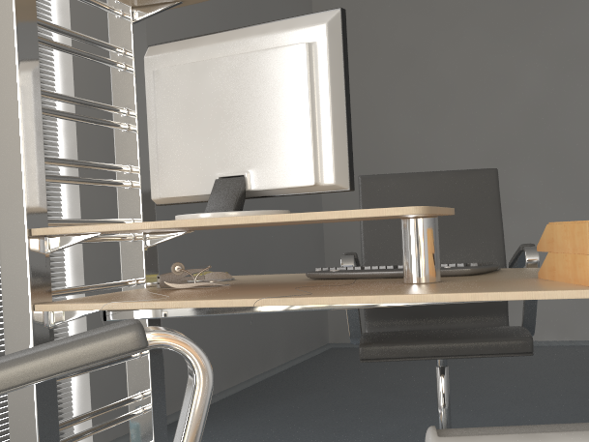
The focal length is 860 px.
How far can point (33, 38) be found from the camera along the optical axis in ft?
6.14

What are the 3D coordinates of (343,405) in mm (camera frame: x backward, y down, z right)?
(-4181, 907, 242)

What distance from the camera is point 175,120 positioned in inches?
76.2

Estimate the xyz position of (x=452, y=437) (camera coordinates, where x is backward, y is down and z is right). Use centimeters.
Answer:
(-167, 43, 31)

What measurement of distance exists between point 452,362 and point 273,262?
1291 mm

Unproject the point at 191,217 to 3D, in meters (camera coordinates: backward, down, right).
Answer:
(-1.76, -0.01, -0.21)

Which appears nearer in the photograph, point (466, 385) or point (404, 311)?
point (404, 311)

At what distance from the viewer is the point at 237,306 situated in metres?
1.64

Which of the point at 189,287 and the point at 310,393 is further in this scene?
the point at 310,393

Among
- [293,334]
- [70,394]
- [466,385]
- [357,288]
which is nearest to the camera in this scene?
[357,288]

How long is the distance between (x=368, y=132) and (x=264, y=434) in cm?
312

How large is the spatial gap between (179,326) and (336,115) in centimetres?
265

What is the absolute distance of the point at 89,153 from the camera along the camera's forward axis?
357 cm

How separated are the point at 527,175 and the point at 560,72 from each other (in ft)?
2.41

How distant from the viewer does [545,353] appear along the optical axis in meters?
5.47

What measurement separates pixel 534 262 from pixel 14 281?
1437 mm

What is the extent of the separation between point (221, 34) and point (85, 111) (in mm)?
1791

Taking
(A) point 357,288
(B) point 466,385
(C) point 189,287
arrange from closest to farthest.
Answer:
(A) point 357,288 < (C) point 189,287 < (B) point 466,385

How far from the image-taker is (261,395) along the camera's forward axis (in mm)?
4598

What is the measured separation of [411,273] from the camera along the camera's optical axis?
1804 millimetres

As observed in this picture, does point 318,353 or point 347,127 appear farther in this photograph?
point 318,353

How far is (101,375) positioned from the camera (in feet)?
11.7

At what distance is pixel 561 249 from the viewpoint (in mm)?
1619
